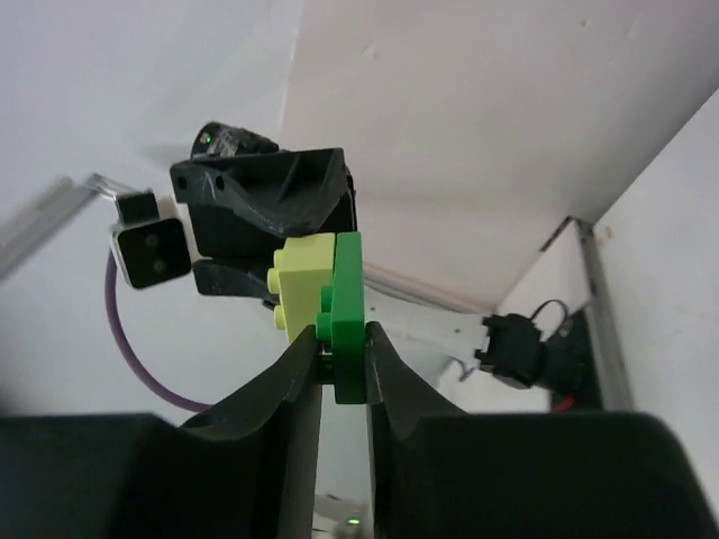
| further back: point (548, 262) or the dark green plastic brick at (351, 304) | point (548, 262) |
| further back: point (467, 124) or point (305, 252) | point (467, 124) |
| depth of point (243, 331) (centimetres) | 112.4 |
